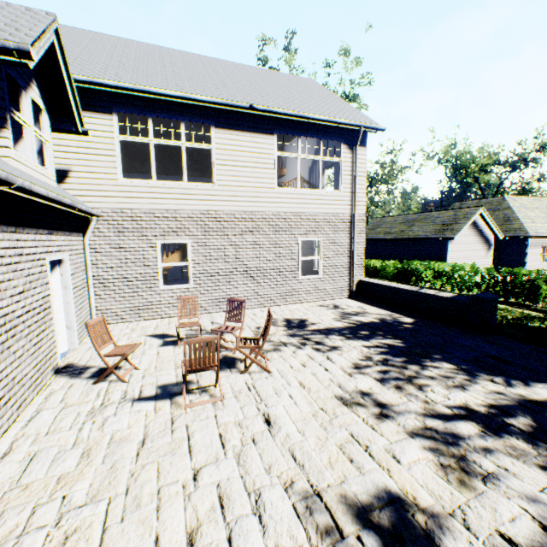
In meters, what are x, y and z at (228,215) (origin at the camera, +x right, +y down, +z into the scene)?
(-1.55, -1.99, 9.42)

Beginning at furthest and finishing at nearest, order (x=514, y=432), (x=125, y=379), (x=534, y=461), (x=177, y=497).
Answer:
(x=125, y=379) > (x=514, y=432) > (x=534, y=461) > (x=177, y=497)

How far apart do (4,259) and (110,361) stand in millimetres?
2849

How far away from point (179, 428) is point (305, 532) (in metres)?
2.05

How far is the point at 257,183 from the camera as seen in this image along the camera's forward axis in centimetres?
967

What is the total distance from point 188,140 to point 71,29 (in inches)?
248

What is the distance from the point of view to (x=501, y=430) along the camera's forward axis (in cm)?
357

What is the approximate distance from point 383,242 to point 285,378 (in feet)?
80.4

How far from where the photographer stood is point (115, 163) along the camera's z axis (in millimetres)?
8062

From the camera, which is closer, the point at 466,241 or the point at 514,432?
the point at 514,432

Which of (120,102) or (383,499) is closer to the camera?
(383,499)

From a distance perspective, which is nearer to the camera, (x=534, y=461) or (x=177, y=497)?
(x=177, y=497)

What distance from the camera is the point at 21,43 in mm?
4148

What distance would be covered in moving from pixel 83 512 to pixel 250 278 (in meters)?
7.73

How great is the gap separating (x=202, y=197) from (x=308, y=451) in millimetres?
7922

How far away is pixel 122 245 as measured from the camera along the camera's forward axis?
8.36 metres

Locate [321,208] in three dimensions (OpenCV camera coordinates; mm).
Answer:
(1890, -2525, 10703)

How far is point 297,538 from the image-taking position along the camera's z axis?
2326 mm

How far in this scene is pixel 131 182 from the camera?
8258 millimetres

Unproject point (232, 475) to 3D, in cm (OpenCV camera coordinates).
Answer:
(-44, 218, 296)

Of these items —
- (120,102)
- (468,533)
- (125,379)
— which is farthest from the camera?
(120,102)

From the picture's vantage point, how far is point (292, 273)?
1055 cm

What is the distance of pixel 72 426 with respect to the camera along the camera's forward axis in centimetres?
380
